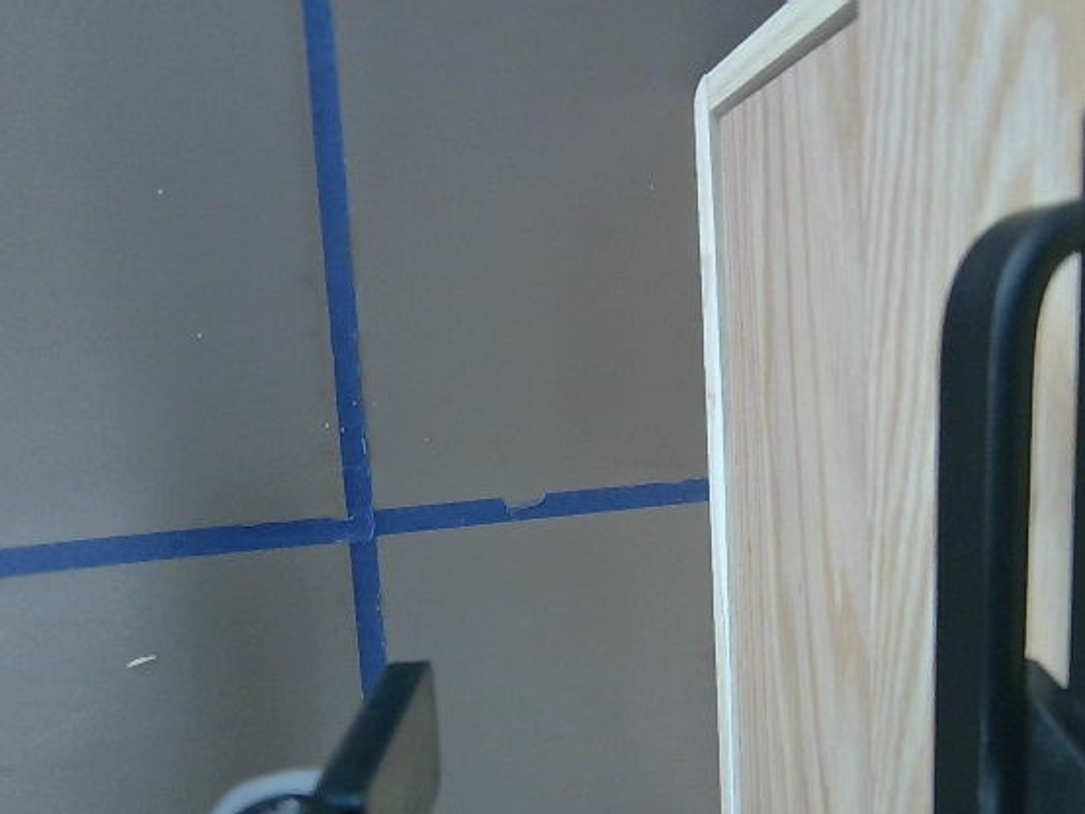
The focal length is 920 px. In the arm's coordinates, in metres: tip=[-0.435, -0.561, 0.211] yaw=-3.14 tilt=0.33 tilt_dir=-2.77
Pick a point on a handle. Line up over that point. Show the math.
Handle: pixel (986, 589)
Where the gripper would land: (523, 525)
Offset right in the image ≈ 0.027 m
Offset up in the image ≈ 0.024 m, ignoring height (the point only appears below the landing spot because of the viewpoint)
Image right, in the arm's axes = (cos(yaw), sin(yaw)) = (cos(-3.14), sin(-3.14)) = (-1.000, -0.002)
Image up, in the arm's axes = (-sin(yaw), cos(yaw)) = (0.002, -1.000)
Move = offset right × image right + offset up × image up = 0.027 × (-1.000, -0.002) + 0.024 × (0.002, -1.000) = (-0.027, -0.024) m
Target = tip + move = (-0.435, -0.561) + (-0.027, -0.024) = (-0.462, -0.585) m
Distance to move = √((-0.027)² + (-0.024)²) = 0.036 m
Lined up before moving (within 0.02 m)? 0.036 ≥ 0.02, so no
